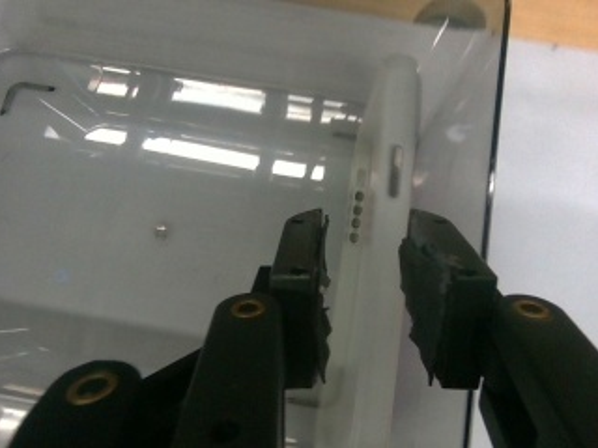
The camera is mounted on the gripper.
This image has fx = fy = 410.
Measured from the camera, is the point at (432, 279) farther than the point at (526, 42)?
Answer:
Nope
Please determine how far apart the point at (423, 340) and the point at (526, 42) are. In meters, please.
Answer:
0.197 meters
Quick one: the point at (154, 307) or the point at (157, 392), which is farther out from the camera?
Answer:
The point at (154, 307)
